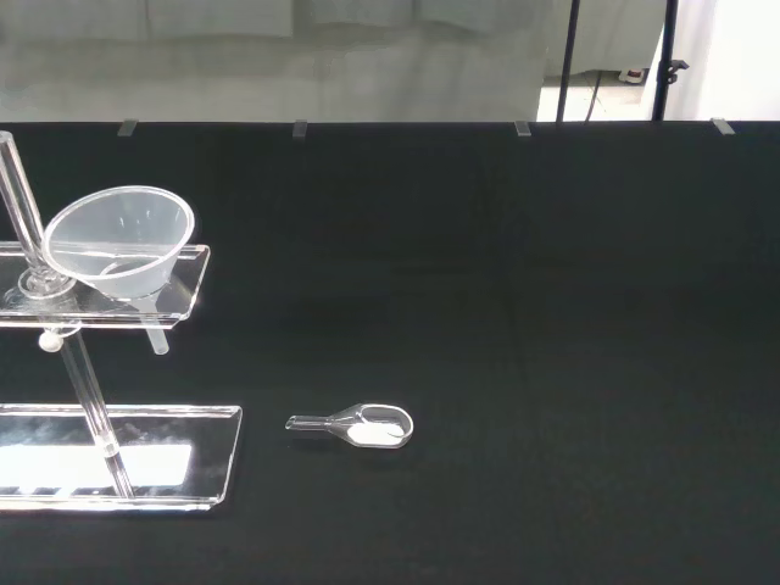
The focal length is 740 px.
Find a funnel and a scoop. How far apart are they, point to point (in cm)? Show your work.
Funnel: at (117, 240), depth ≈ 48.8 cm
Scoop: at (363, 425), depth ≈ 62.6 cm
Difference across the image ≈ 21.3 cm
Depth difference = 62.6 - 48.8 = 13.8 cm
Straight-line distance = √(difference across the image² + depth difference²) = √(21.3² + 13.8²) = 25.4 cm
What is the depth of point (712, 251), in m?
0.838
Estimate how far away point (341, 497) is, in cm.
58.0
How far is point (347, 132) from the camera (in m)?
1.033
